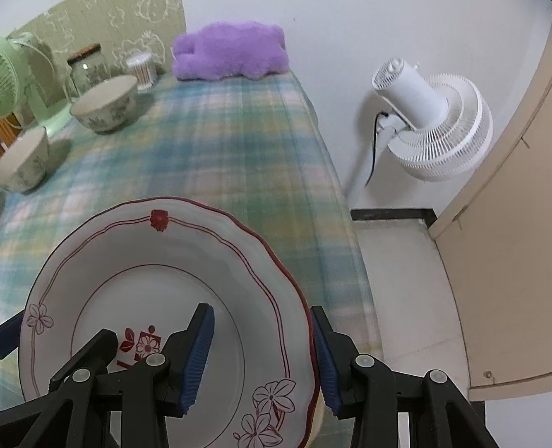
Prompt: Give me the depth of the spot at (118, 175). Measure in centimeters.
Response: 28.8

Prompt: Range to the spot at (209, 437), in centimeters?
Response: 8.9

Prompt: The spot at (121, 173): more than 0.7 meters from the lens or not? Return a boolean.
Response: false

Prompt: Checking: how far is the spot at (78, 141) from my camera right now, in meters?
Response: 0.336

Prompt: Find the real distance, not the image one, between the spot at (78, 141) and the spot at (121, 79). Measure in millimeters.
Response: 132

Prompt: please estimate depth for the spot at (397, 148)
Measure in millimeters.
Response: 520

